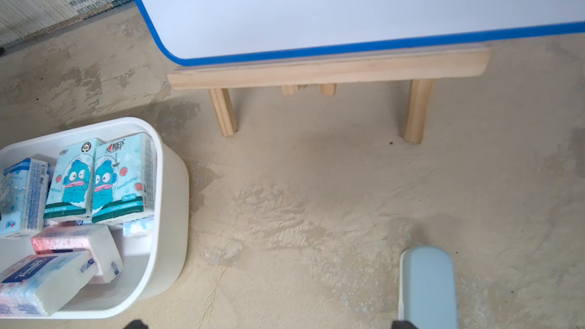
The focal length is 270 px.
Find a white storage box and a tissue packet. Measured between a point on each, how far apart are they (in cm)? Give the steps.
White storage box: pixel (153, 263), depth ≈ 21.6 cm
Tissue packet: pixel (127, 157), depth ≈ 25.1 cm
Gap in the image plane ≈ 9.3 cm
Depth gap = 25.1 - 21.6 = 3.5 cm
Straight-line distance = sqrt(gap in the image plane^2 + depth gap^2) = sqrt(9.3^2 + 3.5^2) = 9.9 cm
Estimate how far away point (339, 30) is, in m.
0.175
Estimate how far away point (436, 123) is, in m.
0.237
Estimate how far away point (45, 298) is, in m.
0.209
